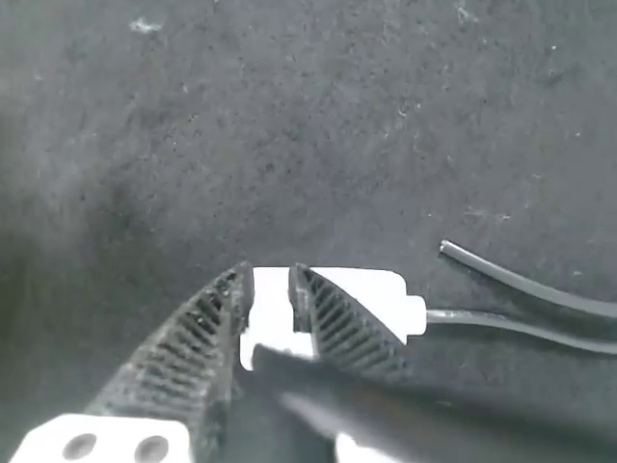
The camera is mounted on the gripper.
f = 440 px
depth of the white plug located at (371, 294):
14.2cm.
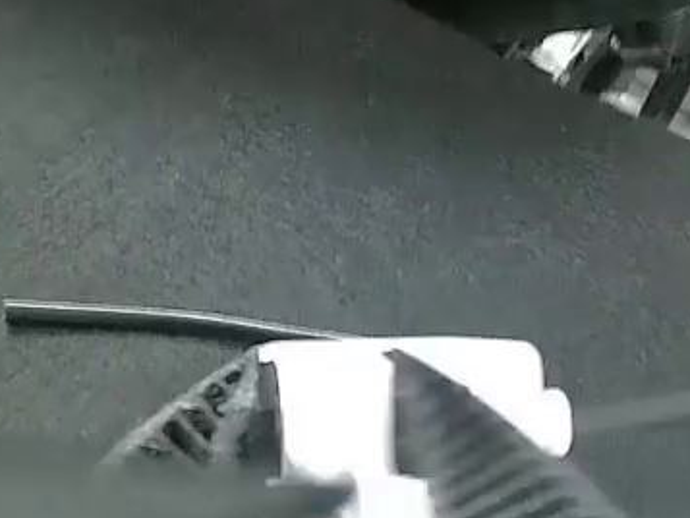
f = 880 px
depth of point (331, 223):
25.6cm.
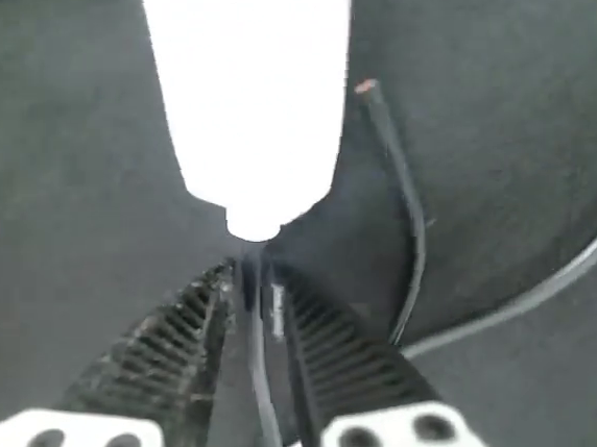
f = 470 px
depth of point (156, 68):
11.1cm.
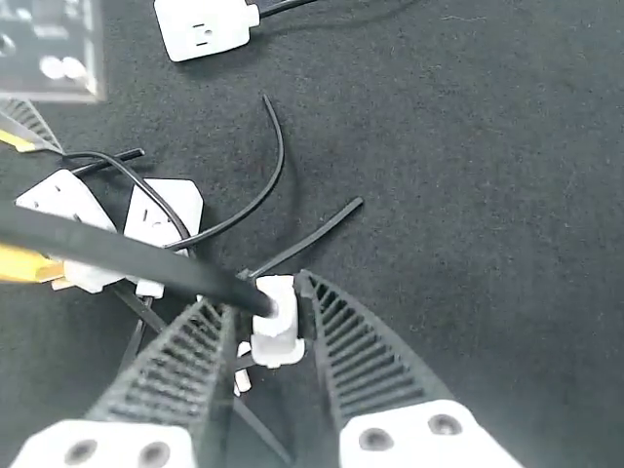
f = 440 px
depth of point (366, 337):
10.0cm.
